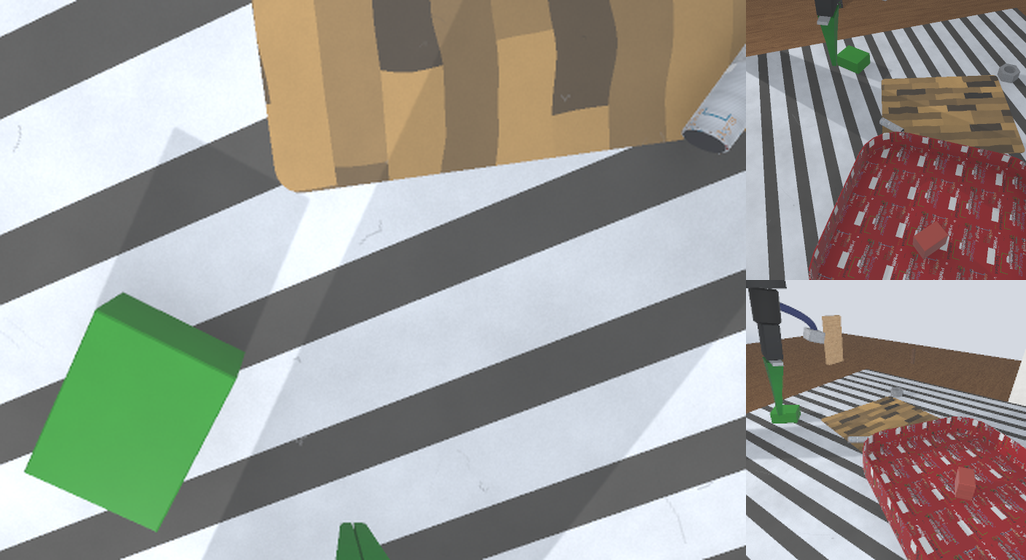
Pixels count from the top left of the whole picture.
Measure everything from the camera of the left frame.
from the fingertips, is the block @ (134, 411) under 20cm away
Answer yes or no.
Yes.
